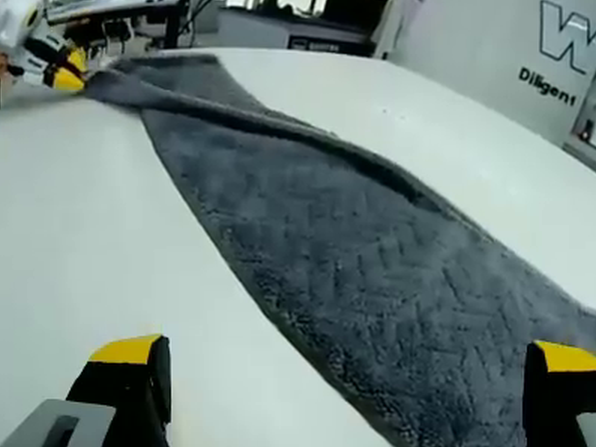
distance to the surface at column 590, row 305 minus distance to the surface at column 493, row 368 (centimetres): 4.7
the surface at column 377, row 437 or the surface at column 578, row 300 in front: surface at column 377, row 437
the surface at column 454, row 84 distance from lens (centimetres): 226.9
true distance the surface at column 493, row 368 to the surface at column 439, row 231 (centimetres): 12.1
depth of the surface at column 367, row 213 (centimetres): 23.5
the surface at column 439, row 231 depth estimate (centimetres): 23.3
